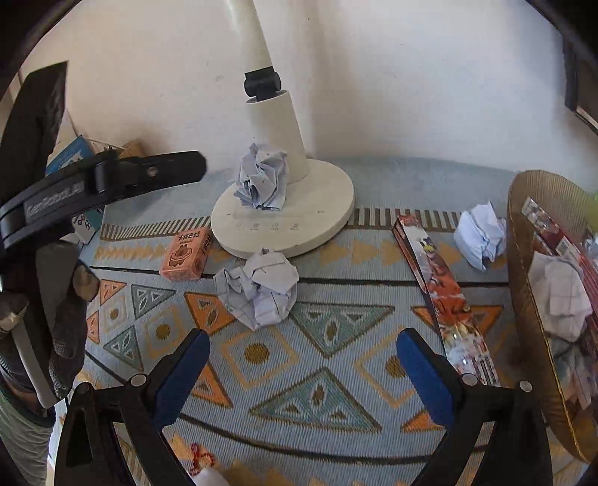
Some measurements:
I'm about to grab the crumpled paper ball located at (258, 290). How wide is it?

That'd be about 0.059 m.

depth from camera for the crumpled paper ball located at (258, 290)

It's about 0.158 m away.

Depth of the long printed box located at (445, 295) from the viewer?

Estimated at 0.135 m.

